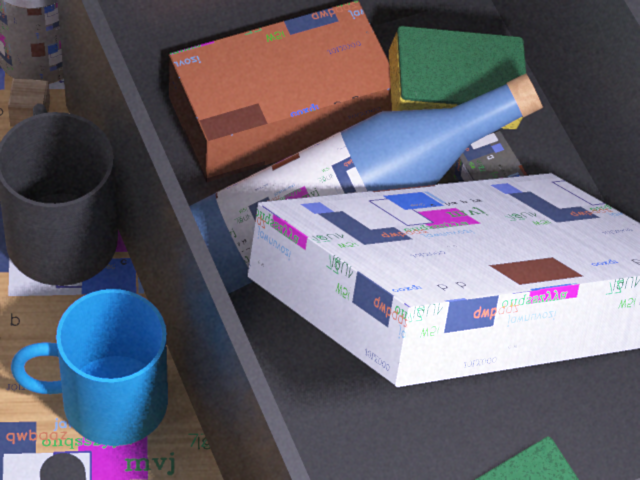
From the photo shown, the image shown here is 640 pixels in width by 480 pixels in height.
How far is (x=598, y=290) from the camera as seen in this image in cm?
162.0

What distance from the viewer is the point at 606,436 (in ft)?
5.853

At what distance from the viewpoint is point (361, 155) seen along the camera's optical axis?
1772 millimetres

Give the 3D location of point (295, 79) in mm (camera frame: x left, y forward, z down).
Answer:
(20, 1888, -132)

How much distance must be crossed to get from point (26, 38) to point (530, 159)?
1.424ft

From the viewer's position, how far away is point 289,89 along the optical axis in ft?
6.176

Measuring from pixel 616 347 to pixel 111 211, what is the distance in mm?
423

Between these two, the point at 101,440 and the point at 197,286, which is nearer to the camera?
the point at 197,286

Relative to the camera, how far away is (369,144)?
1.774m

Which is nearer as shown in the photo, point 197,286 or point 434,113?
point 197,286

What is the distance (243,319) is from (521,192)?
247 millimetres

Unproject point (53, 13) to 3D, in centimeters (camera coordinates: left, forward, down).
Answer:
(21.9, 188.2, -18.6)

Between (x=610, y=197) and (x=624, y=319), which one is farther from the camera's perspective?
(x=610, y=197)

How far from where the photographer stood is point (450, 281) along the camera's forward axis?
1.576 metres

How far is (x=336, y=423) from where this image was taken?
1781mm

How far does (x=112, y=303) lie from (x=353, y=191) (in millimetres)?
205

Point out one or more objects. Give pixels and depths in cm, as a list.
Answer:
- sponge [450, 67]: 186.6 cm
- bottle [356, 167]: 177.1 cm

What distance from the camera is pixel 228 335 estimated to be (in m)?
1.568
